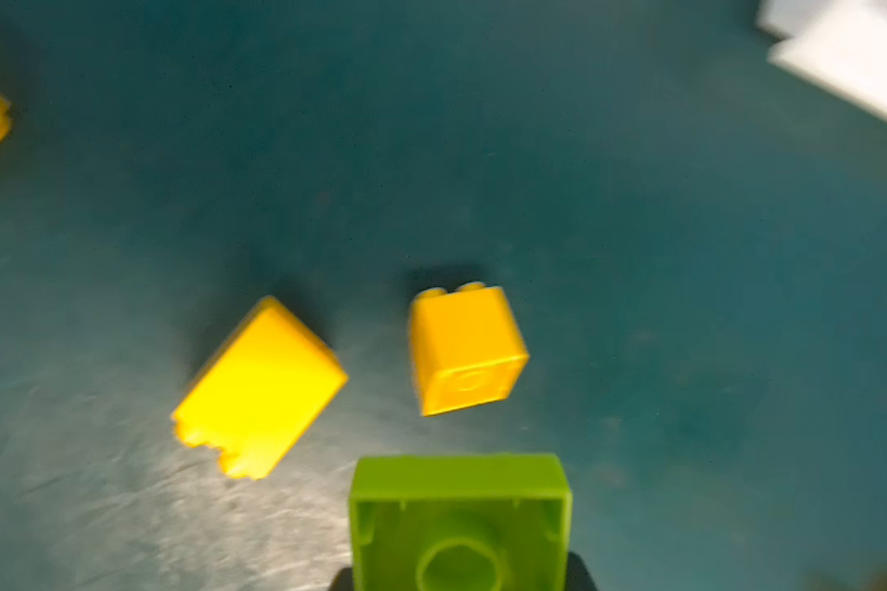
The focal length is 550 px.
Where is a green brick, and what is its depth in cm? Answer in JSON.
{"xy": [459, 524], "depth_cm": 7.5}
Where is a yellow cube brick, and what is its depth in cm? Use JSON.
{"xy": [465, 338], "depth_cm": 18.8}
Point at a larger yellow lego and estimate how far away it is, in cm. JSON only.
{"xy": [270, 382], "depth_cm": 16.3}
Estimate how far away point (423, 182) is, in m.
0.203
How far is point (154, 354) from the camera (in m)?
0.180
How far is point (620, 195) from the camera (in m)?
0.231
